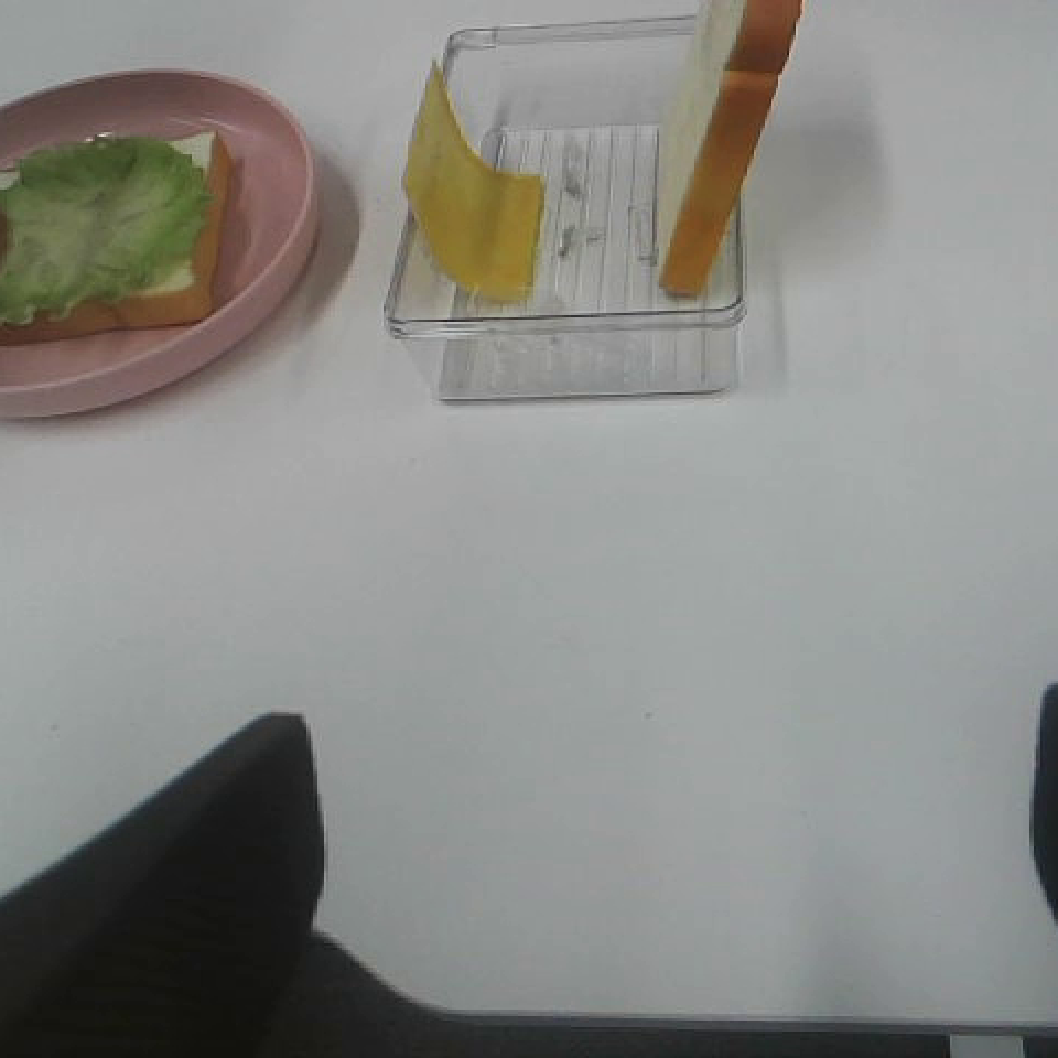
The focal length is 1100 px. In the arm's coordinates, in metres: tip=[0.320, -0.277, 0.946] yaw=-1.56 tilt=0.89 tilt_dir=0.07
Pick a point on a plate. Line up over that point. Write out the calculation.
Plate: at (87, 386)
Where the gripper would land: (701, 993)
Error right in the picture ≈ -0.234 m
Error up in the picture ≈ 0.221 m
Picture right, in the arm's axes = (cos(yaw), sin(yaw)) = (cos(-1.56), sin(-1.56)) = (0.011, -1.000)
Picture up, in the arm's axes = (-sin(yaw), cos(yaw)) = (1.000, 0.011)
Move = error right * picture right + error up * picture up = -0.234 * (0.011, -1.000) + 0.221 * (1.000, 0.011) = (0.218, 0.236) m
Goal = tip + move = (0.320, -0.277) + (0.218, 0.236) = (0.538, -0.041) m
Length of the move = sqrt(0.218^2 + 0.236^2) = 0.321 m
Lined up before moving (within 0.02 m)? 0.321 >= 0.02, so no
